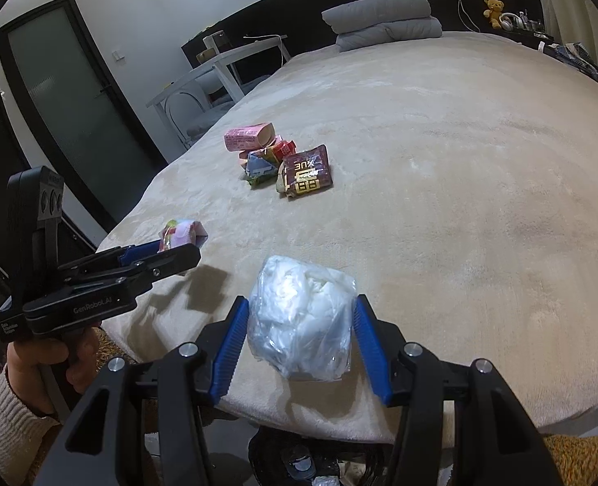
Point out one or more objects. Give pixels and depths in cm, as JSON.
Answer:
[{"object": "black trash bin", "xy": [268, 457], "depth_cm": 37.1}, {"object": "crumpled white plastic bag", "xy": [301, 321], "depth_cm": 9.2}]

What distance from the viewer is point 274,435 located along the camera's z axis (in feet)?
1.314

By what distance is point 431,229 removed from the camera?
0.174 metres

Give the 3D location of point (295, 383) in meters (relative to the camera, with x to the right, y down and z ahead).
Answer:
(-0.002, 0.095, 0.150)

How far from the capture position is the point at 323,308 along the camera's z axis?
9.5 centimetres

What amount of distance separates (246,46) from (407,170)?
125.6 centimetres

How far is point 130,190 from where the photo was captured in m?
1.369

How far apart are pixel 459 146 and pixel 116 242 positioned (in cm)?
54.9

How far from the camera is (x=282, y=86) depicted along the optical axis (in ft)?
2.388

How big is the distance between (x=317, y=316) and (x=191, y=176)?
413 mm

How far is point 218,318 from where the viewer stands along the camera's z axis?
20.0cm

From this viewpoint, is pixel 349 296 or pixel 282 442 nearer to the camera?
pixel 349 296

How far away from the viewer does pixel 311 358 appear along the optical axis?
0.306ft

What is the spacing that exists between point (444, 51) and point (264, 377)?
974 millimetres

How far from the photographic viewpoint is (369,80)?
1.537 feet

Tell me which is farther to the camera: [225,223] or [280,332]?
[225,223]

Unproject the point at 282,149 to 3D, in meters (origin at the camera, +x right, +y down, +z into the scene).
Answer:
(-0.019, -0.111, 0.285)

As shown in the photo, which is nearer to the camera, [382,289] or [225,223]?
[382,289]
